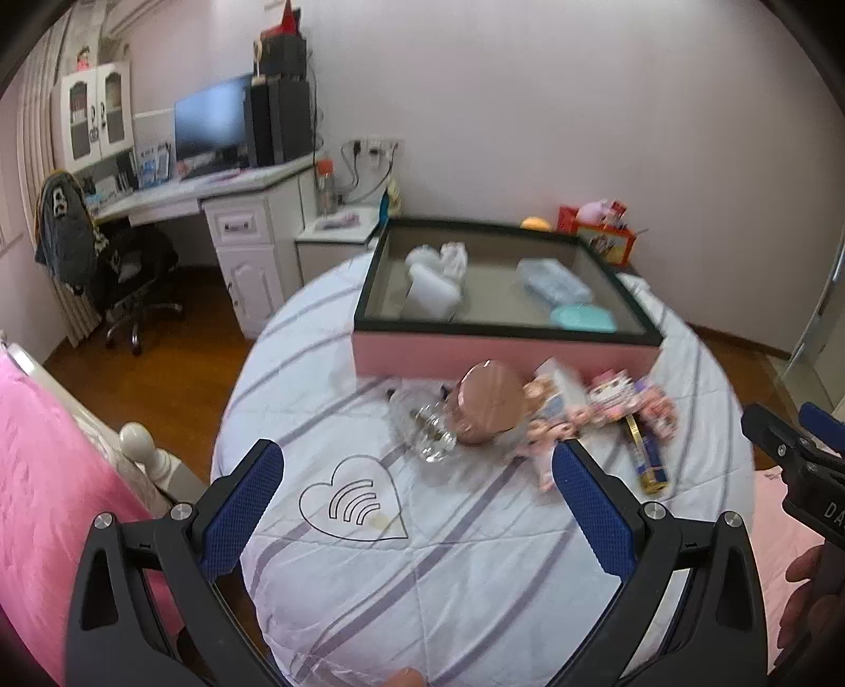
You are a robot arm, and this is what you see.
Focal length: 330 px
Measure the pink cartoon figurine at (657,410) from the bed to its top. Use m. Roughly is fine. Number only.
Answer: 0.03
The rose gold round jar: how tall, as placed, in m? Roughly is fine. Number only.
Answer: 0.05
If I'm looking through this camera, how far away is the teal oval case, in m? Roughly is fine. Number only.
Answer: 0.28
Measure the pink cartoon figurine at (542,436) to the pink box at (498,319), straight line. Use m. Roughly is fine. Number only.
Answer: 0.16
